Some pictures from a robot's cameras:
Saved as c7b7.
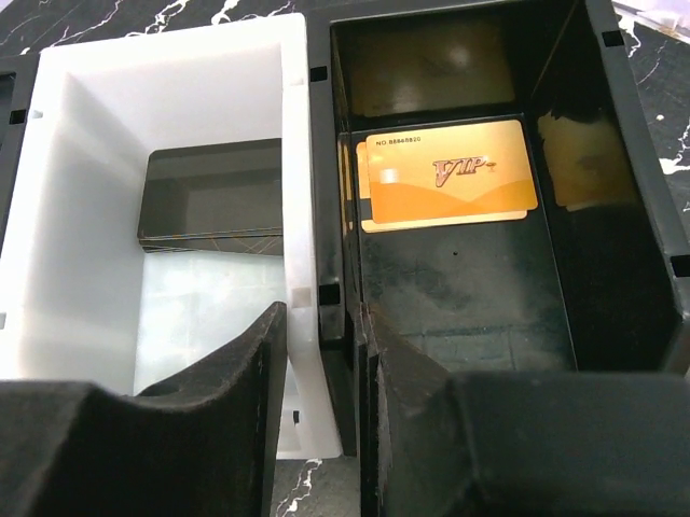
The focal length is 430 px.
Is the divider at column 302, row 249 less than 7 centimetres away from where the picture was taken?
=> Nope
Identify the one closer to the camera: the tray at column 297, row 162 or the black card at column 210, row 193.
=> The tray
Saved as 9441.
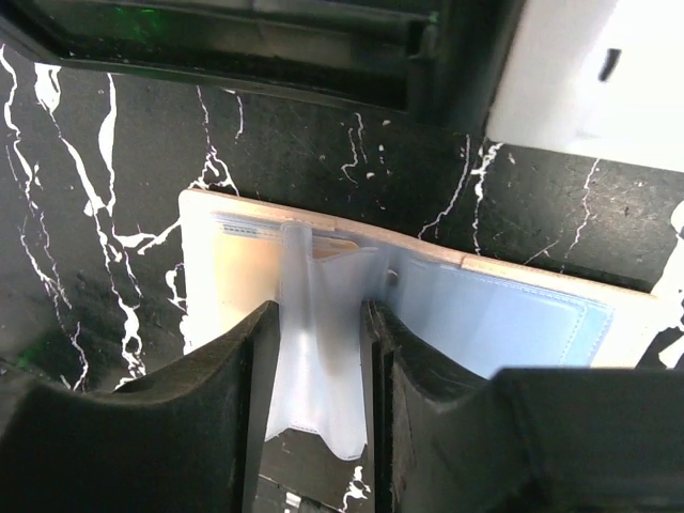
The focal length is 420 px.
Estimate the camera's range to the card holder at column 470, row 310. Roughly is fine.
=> ~14 centimetres
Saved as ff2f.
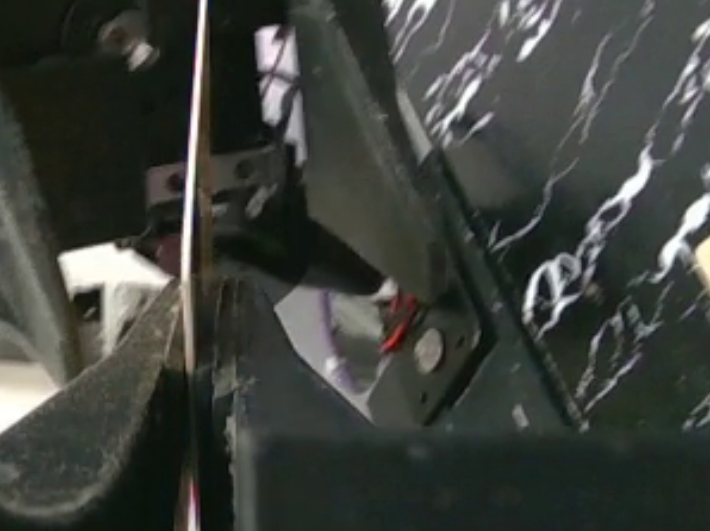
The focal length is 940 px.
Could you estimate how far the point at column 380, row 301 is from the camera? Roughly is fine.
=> ~51 centimetres
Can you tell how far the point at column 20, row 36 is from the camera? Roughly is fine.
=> ~22 centimetres
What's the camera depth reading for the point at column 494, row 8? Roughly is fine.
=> ~46 centimetres
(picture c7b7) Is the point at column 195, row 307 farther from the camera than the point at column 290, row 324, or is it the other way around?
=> The point at column 195, row 307
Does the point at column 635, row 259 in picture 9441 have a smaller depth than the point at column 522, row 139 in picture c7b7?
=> Yep
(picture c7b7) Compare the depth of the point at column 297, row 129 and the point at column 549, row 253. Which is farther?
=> The point at column 549, row 253
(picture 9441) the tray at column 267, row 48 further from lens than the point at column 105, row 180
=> Nope
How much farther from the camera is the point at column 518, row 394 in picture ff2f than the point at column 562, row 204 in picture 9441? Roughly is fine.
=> 29 centimetres
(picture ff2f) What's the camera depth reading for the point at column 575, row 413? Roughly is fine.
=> ~37 centimetres
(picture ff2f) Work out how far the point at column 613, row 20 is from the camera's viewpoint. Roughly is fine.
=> ~38 centimetres
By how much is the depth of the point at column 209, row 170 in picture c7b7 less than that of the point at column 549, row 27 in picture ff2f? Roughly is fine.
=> 19 centimetres
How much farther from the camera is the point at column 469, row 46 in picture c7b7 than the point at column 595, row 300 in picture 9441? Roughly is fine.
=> 7 centimetres
